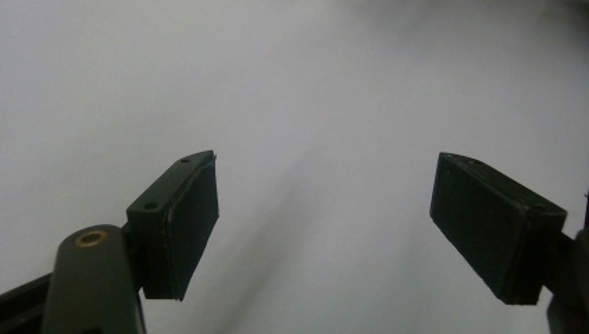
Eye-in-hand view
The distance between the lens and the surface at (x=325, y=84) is 21 centimetres.
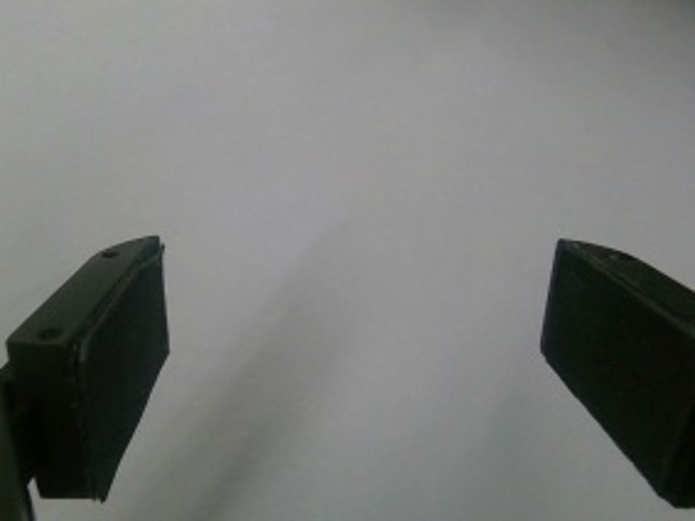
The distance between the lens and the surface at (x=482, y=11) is 26 centimetres.
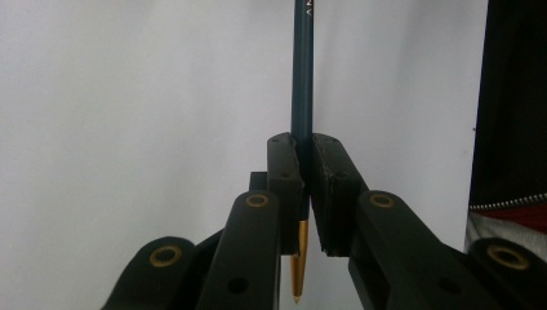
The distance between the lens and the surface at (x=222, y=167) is 18 centimetres.
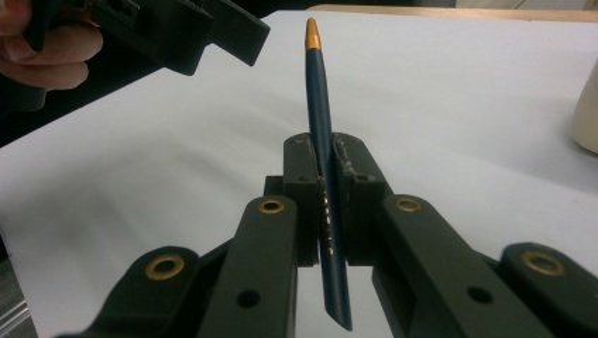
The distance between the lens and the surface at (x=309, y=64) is 12 centimetres.
